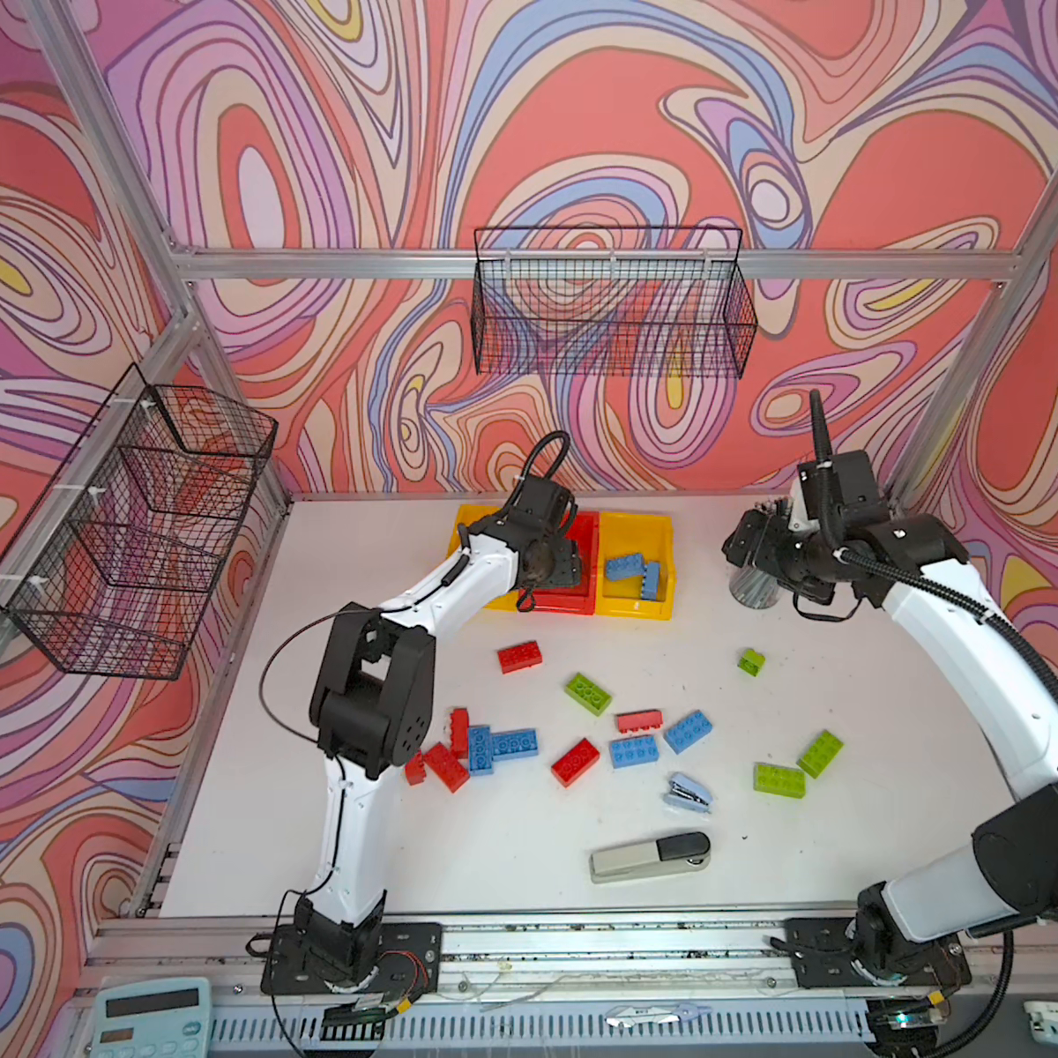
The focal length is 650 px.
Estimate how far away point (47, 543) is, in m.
0.662
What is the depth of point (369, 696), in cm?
56.3
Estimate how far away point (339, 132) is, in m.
0.830
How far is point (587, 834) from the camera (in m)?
0.837
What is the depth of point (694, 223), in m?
0.918
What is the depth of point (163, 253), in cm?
89.2
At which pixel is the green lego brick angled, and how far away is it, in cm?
(824, 748), 90.1 cm
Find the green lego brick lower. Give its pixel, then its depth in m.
(786, 782), 0.867 m
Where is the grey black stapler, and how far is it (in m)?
(688, 850), 0.780 m
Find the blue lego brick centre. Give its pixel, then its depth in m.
(635, 749), 0.902 m
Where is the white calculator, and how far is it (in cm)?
(134, 1017), 68.4 cm
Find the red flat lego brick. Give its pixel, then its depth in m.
(633, 720), 0.925 m
